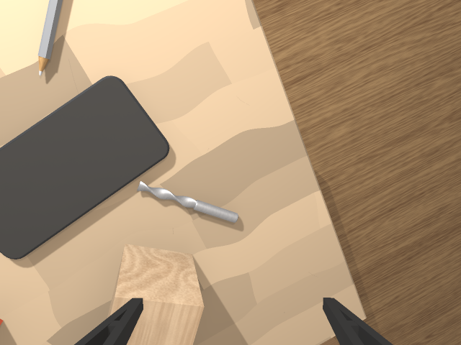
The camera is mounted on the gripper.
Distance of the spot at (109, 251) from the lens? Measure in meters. roughly 0.281 metres
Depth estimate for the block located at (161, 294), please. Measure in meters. roughly 0.226 metres
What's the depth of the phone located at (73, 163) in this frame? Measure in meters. roughly 0.249 metres
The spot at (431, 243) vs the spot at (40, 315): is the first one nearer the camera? nope
